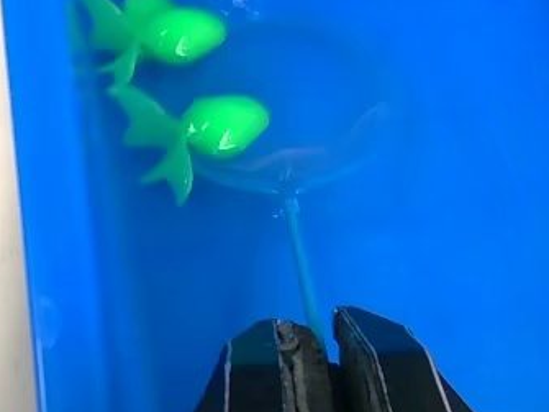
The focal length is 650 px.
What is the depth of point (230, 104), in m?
0.164
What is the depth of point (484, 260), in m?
0.178
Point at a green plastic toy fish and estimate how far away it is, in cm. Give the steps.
Pixel: (215, 128)
Opposite edges: (179, 204), (188, 109)
Span in pixels = √((188 − 179)² + (204 − 109)²) = 95 px
Real span ≈ 2.4 cm
Distance = focal length × real span ÷ span in pixels = 650 × 2.4 ÷ 95 = 16.4 cm
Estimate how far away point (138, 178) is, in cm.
16.4
